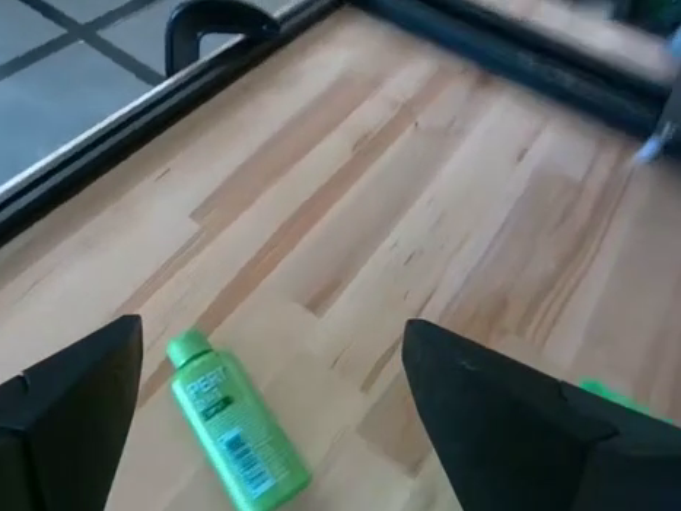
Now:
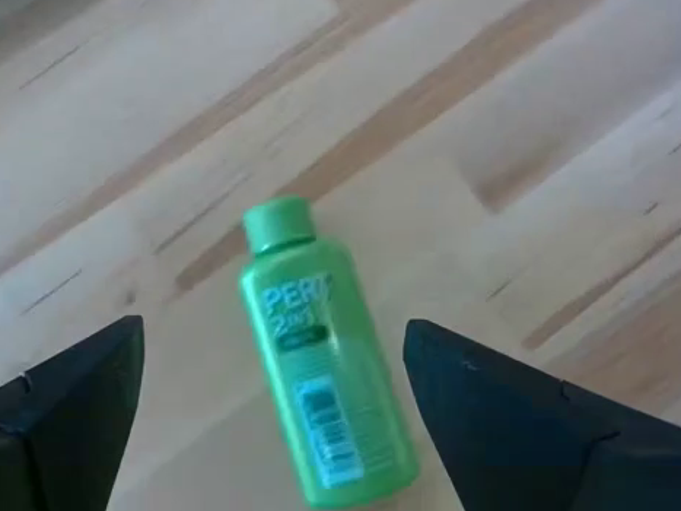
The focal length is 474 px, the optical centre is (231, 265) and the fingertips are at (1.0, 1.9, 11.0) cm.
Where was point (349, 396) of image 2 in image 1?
[253, 436]
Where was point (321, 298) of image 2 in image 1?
[223, 380]
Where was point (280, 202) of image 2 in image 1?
[187, 334]
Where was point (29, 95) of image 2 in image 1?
[20, 306]
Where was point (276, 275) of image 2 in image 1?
[192, 375]
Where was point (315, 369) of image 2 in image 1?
[229, 424]
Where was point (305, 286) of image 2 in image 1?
[211, 376]
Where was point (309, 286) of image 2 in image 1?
[214, 376]
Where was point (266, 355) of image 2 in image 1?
[195, 426]
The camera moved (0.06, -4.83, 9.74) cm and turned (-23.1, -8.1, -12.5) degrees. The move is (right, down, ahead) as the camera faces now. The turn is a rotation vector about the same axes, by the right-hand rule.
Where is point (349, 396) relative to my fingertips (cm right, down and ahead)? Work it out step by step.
Match in image 1: (253, 436)
Lens distortion: small
Without the rotation = (253, 436) rotated by (23.1, 8.1, 12.5) degrees = (302, 248)
Shift in y = 248 - 396 = -148 px
Pixels from centre = 248 - 265 = -17 px
Depth = (focal length * move down - pixels from centre * move ahead) / shift = (474 * (-4.83) - (-17) * 9.74) / (-148) = (-2289.42 - (-165.58)) / (-148) = -2123.84 / (-148) = 14.4 cm
Right of the camera = (x - centre x) * depth / focal length = (349 - 231) * 14.4 / 474 = 3.6 cm
Down from the camera = (y - centre y) * depth / focal length = (396 - 265) * 14.4 / 474 = 4.0 cm
Offset = (right, down, depth) - fingertips = (3.6, 4.0, 14.4) - (1.0, 1.9, 11.0) = (2.6, 2.1, 3.4) cm
Between the fingers? no
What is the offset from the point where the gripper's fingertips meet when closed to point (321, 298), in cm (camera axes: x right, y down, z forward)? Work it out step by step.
Match in image 1: (223, 380)
Lens distortion: small
Without the rotation = (223, 380) rotated by (23.1, 8.1, 12.5) degrees = (287, 190)
Shift in y = 190 - 298 = -108 px
Pixels from centre = 190 - 265 = -75 px
Depth = (focal length * move down - pixels from centre * move ahead) / shift = (474 * (-4.83) - (-75) * 9.74) / (-108) = (-2289.42 - (-730.5)) / (-108) = -1558.92 / (-108) = 14.4 cm
Right of the camera = (x - centre x) * depth / focal length = (321 - 231) * 14.4 / 474 = 2.7 cm
Down from the camera = (y - centre y) * depth / focal length = (298 - 265) * 14.4 / 474 = 1.0 cm
Offset = (right, down, depth) - fingertips = (2.7, 1.0, 14.4) - (1.0, 1.9, 11.0) = (1.7, -0.9, 3.4) cm
Between the fingers? no
